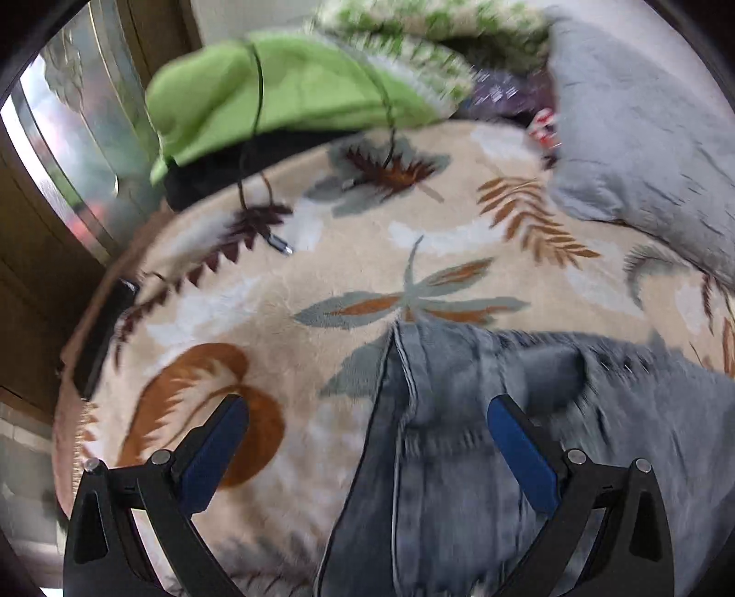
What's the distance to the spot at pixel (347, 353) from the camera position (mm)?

Approximately 206 millimetres

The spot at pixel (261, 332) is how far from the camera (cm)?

Approximately 21.3 centimetres

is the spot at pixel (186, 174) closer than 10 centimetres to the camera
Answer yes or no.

No

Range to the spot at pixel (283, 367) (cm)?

Approximately 19.9 centimetres

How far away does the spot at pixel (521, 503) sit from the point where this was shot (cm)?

Approximately 10.6 centimetres

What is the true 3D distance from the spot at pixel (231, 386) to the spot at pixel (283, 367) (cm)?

Approximately 4.4 centimetres

